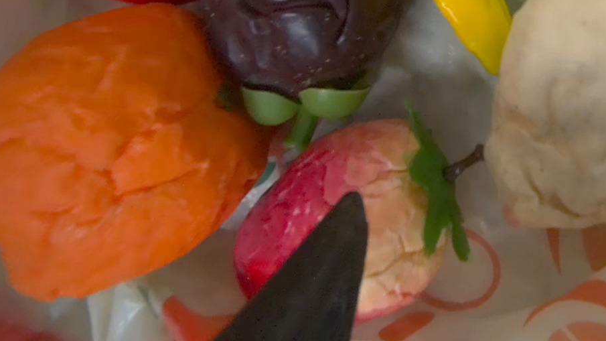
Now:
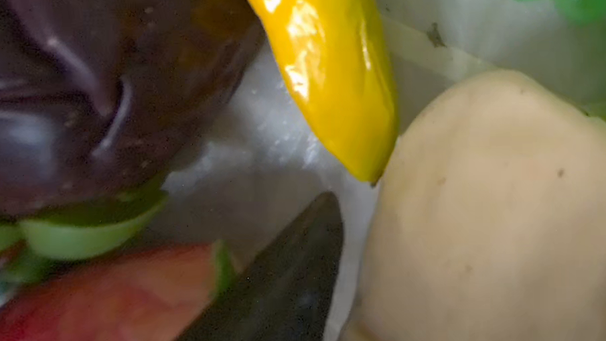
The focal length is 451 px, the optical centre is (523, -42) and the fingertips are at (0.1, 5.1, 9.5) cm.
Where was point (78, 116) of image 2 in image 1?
[330, 16]
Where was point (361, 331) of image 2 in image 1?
[511, 113]
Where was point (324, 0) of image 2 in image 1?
out of view
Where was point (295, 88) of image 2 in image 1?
[444, 8]
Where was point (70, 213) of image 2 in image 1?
[326, 85]
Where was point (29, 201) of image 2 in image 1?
[306, 74]
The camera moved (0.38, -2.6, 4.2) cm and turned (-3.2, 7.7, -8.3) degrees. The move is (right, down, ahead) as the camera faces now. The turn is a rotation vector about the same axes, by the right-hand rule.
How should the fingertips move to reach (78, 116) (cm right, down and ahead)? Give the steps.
Match in image 1: (330, 16)
Lens distortion: small
With the camera's turn undone = (330, 16) rotated by (3.2, -7.7, 8.3) degrees = (249, -41)
Disparity in x = 249 − 78 = 171 px
Pixels from centre = 249 − 523 = -274 px
Depth = (focal length × move right − pixels from centre × move ahead) ÷ disparity = (451 × 0.38 − (-274) × 4.2) ÷ 171 = (171.38 − (-1150.8)) ÷ 171 = 1322.18 ÷ 171 = 7.7 cm
Right of the camera ≈ -7.7 cm
Down from the camera ≈ 2.5 cm
Offset = (right, down, depth) − fingertips = (-7.7, 2.5, 7.7) − (0.1, 5.1, 9.5) = (-7.8, -2.6, -1.8) cm
Between the fingers? no
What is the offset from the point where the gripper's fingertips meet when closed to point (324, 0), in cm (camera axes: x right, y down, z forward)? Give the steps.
Match in image 1: out of view, so can't triangulate
Estimated depth ≈ 10.0 cm
Right of the camera = (x − centre x) × depth ÷ focal length = (324 − 523) × 10.0 ÷ 451 = -4.4 cm
Down from the camera = (y − centre y) × depth ÷ focal length = (0 − (-42)) × 10.0 ÷ 451 = 0.9 cm
Offset = (right, down, depth) − fingertips = (-4.4, 0.9, 10.0) − (0.1, 5.1, 9.5) = (-4.5, -4.2, 0.5) cm
Between the fingers? no
